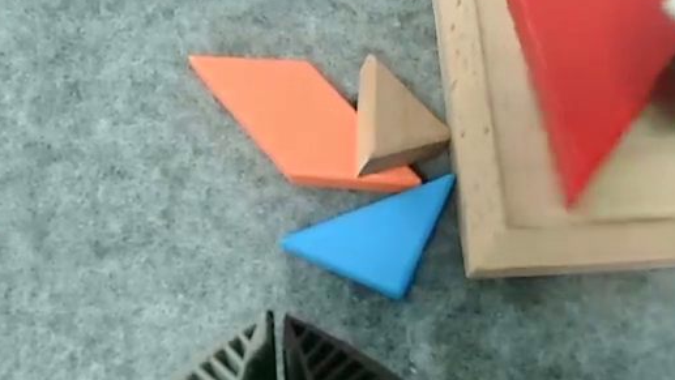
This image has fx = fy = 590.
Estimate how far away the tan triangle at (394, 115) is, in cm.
15.1
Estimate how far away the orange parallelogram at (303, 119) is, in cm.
16.1
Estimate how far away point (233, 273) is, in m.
0.159
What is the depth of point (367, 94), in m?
0.157
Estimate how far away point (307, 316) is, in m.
0.153
